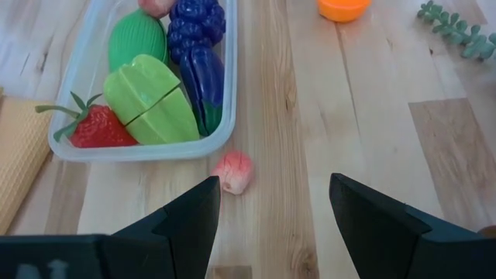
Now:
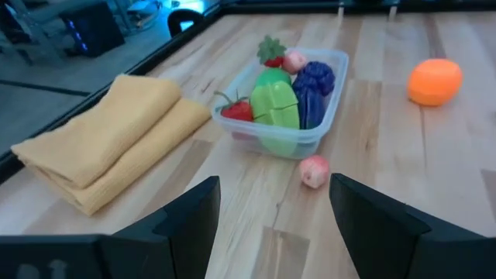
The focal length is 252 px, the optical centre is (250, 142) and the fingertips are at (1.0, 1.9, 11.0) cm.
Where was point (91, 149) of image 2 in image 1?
out of view
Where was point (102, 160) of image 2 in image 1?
out of view
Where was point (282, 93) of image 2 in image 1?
[151, 74]
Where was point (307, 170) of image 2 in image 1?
[224, 180]
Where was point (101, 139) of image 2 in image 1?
out of view
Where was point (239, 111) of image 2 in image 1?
[94, 130]
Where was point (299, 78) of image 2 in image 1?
[173, 26]
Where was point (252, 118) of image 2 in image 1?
[122, 126]
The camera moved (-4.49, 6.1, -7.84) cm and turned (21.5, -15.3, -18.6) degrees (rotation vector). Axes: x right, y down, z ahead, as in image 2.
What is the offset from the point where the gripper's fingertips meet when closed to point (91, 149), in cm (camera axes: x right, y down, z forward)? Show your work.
Same point in image 1: out of view, so can't triangulate
Estimated depth ≈ 27.5 cm
Right of the camera ≈ -17.5 cm
Down from the camera ≈ 0.8 cm
Offset = (right, down, depth) - fingertips = (-17.5, 0.8, 27.5) - (1.0, 1.9, 11.0) = (-18.5, -1.1, 16.5) cm
Between the fingers? no
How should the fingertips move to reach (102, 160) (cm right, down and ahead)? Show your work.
Same point in image 1: out of view, so can't triangulate
Estimated depth ≈ 26.5 cm
Right of the camera = (x - centre x) · depth / focal length = (102 - 250) · 26.5 / 252 = -15.6 cm
Down from the camera = (y - centre y) · depth / focal length = (160 - 142) · 26.5 / 252 = 1.9 cm
Offset = (right, down, depth) - fingertips = (-15.6, 1.9, 26.5) - (1.0, 1.9, 11.0) = (-16.6, 0.0, 15.5) cm
Between the fingers? no
